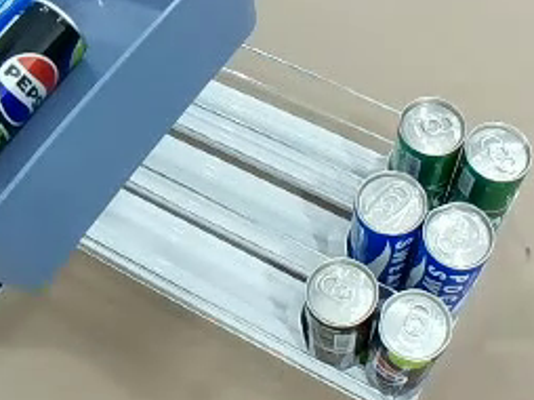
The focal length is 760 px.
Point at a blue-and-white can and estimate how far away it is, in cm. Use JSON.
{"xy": [392, 198], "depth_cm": 52.6}
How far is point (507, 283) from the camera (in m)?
0.64
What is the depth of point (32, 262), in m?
0.47
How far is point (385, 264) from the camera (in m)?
0.56
